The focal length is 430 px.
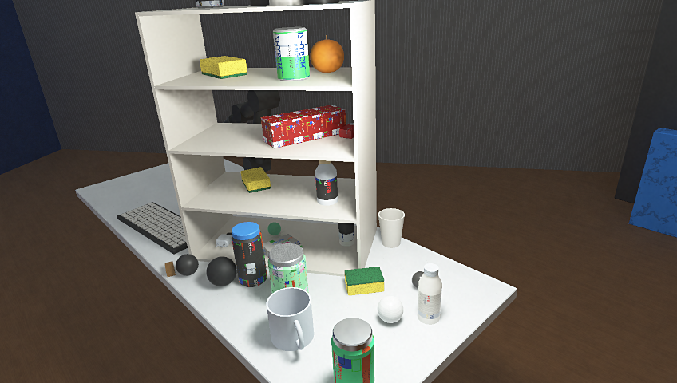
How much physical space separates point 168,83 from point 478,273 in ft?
2.90

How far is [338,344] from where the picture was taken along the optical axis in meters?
0.72

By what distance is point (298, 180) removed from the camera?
4.086ft

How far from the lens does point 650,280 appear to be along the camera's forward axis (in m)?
1.98

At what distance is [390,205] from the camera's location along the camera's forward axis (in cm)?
278.2

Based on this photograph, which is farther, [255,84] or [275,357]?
[255,84]

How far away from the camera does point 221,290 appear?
3.482ft

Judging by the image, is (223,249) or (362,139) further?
(223,249)

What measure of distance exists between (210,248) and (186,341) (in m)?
0.74

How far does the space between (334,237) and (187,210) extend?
16.26 inches

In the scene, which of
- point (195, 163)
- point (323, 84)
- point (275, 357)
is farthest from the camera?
point (195, 163)

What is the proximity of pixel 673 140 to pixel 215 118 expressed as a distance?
2.24m

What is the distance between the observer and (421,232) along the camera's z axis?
96.67 inches

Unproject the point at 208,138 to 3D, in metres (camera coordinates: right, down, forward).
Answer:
(-0.342, -0.140, 1.130)

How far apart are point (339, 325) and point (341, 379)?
9.3 centimetres

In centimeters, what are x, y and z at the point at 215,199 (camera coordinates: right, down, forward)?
(-33.0, 2.0, 115.6)

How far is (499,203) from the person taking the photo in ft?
9.01

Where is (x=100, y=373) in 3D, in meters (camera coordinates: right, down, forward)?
(-0.903, 0.688, 1.624)

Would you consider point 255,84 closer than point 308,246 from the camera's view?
Yes

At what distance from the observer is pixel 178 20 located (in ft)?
3.47

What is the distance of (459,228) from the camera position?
2.48m

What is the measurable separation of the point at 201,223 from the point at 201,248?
7.4cm

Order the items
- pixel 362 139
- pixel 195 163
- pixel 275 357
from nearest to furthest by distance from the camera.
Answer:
pixel 275 357, pixel 362 139, pixel 195 163
